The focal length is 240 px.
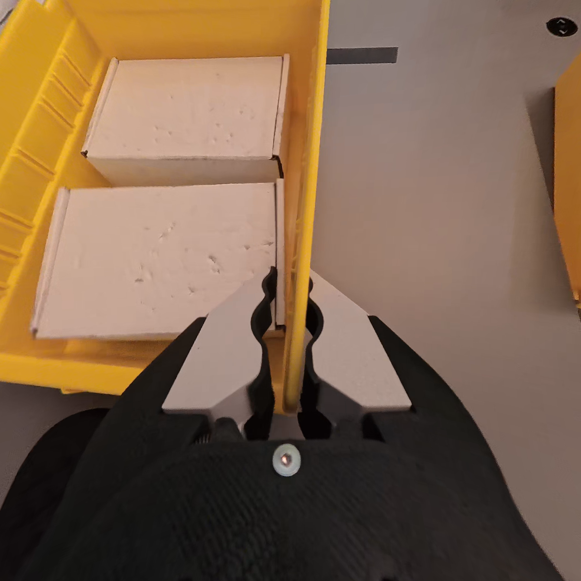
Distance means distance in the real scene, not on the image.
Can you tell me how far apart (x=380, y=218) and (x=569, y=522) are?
245 millimetres

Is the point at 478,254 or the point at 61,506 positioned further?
the point at 478,254

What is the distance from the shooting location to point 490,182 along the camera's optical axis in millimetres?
225

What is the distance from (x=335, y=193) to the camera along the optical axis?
23.1cm

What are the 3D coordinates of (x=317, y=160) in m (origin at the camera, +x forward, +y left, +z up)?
(0.125, -0.014, 0.067)

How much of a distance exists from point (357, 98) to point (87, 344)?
349 mm

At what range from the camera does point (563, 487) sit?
0.16 metres

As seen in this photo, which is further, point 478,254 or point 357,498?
point 478,254

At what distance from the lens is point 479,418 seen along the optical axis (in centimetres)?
17.5

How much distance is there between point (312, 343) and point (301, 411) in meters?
0.12

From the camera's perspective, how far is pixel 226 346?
0.08m

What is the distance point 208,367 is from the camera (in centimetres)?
7.5

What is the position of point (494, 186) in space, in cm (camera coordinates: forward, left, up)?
(22.4, -18.8, 9.5)

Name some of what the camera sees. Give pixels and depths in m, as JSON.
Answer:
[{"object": "grey table", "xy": [440, 220], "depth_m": 0.218}, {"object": "yellow bin", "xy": [314, 157], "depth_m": 0.125}]

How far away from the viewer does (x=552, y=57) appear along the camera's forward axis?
299 mm

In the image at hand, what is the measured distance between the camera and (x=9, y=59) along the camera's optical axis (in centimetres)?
16.0

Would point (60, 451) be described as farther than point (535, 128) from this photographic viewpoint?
No

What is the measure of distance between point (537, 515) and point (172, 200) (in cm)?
32.7
